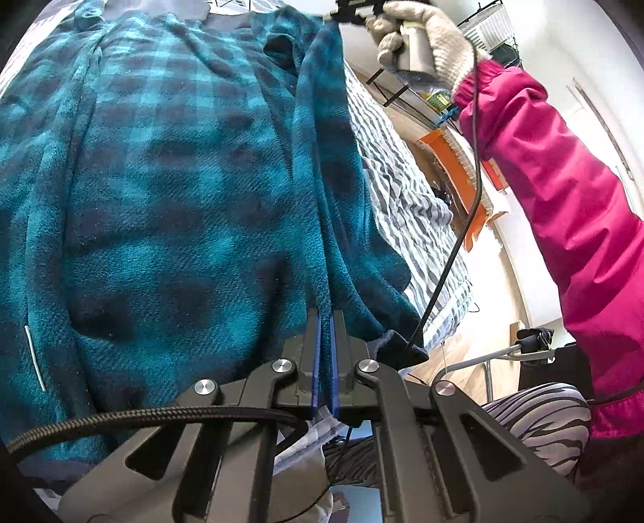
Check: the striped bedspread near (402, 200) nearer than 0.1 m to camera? No.
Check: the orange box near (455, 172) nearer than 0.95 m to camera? No.
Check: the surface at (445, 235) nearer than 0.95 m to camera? Yes.
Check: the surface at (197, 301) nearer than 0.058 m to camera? No.
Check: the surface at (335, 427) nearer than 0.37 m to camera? Yes.
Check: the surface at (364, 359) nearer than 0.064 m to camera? No.
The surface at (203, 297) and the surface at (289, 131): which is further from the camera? The surface at (289, 131).
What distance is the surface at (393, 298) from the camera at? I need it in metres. Approximately 0.18 m.
